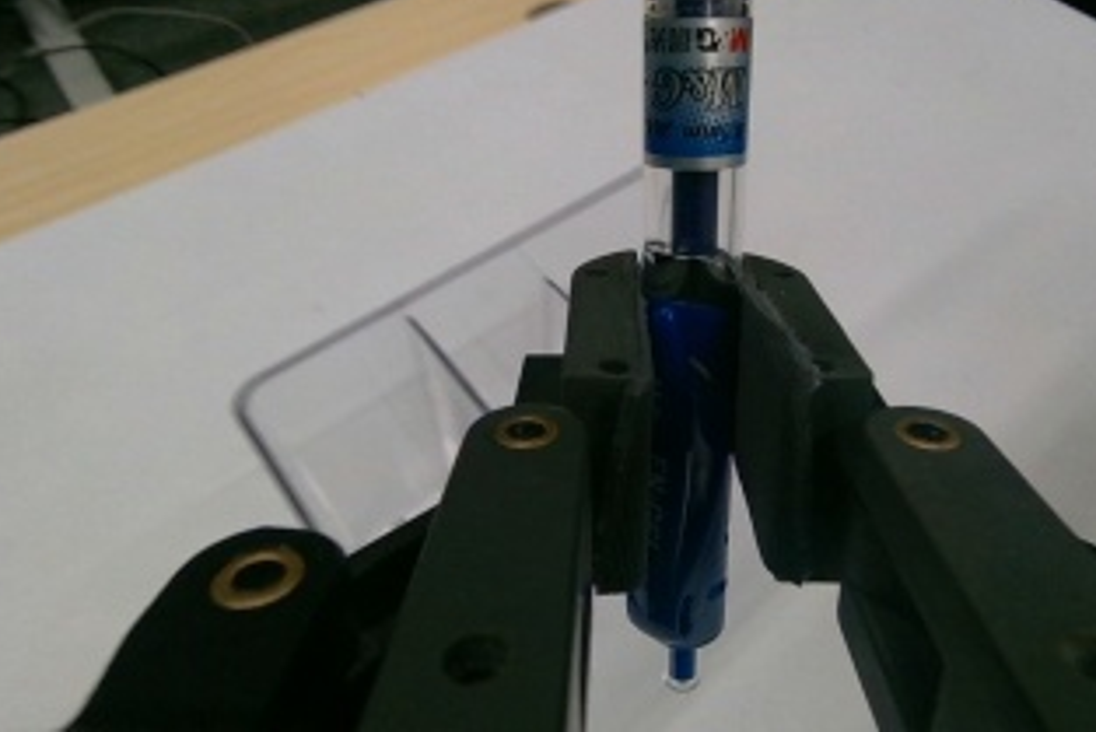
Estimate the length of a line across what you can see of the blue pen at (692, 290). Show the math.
True span ≈ 1.2 cm
Edge pixels: (646, 289), (734, 291)
Span in the image = sqrt((734 - 646)^2 + (291 - 289)^2) = 88 px
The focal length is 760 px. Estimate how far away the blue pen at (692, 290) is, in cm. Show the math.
Depth = focal length * true span / span in the image = 760 * 1.2 / 88 = 10.4 cm
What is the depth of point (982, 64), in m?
0.433
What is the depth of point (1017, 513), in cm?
6.3
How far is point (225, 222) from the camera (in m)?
0.321
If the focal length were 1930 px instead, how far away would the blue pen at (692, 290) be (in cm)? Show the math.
Depth = focal length * true span / span in the image = 1930 * 1.2 / 88 = 26.3 cm
